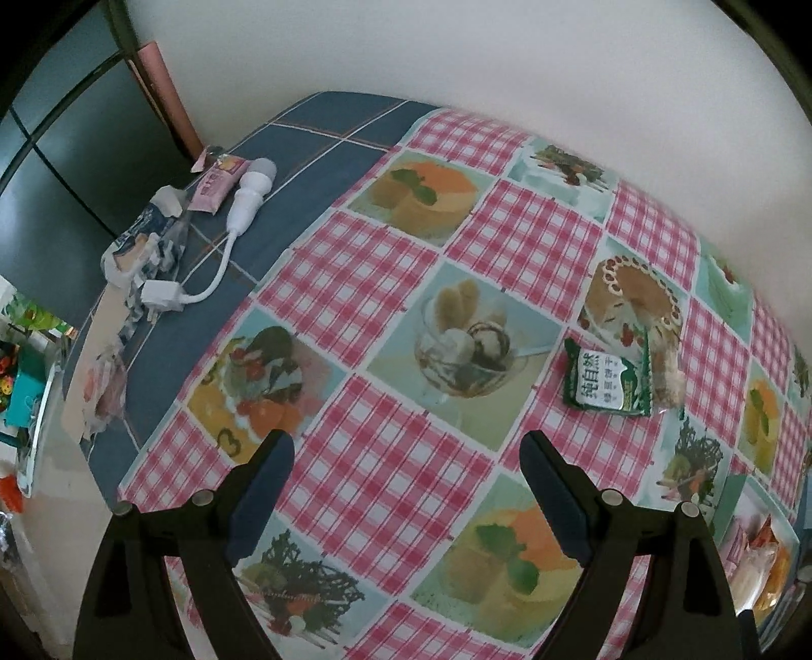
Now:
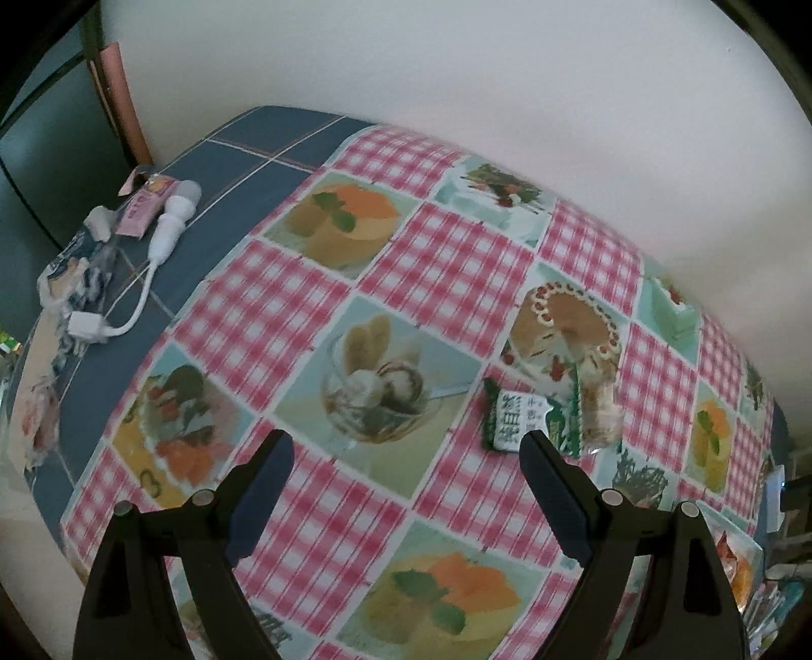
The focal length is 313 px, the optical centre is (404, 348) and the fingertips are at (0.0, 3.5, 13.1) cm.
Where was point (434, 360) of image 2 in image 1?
[519, 322]
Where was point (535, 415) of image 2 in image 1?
[611, 374]
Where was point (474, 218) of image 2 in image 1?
[546, 194]
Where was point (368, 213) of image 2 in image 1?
[447, 188]
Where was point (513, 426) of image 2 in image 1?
[593, 383]
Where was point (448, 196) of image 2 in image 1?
[521, 174]
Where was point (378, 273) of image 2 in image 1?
[463, 242]
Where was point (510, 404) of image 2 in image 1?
[590, 362]
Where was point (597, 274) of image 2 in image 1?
[659, 251]
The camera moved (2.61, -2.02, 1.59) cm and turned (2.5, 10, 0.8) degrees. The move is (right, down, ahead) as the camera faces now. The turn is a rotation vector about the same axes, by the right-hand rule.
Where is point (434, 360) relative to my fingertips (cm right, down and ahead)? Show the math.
In image 1: (519, 322)
Lens distortion: too large to triangulate
Depth ≈ 23.3 cm
Right of the camera = (x - centre x) · depth / focal length = (434 - 404) · 23.3 / 313 = 2.2 cm
Down from the camera = (y - centre y) · depth / focal length = (360 - 348) · 23.3 / 313 = 0.9 cm
Offset = (right, down, depth) - fingertips = (2.2, 0.9, 23.3) - (0.0, 3.5, 13.1) = (2.2, -2.6, 10.2) cm
Between the fingers? no
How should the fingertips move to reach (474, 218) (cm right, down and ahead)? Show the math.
In image 1: (546, 194)
Lens distortion: too large to triangulate
Depth ≈ 28.5 cm
Right of the camera ≈ 6.9 cm
Down from the camera ≈ -12.9 cm
Offset = (right, down, depth) - fingertips = (6.9, -12.9, 28.5) - (0.0, 3.5, 13.1) = (6.9, -16.4, 15.4) cm
Between the fingers? no
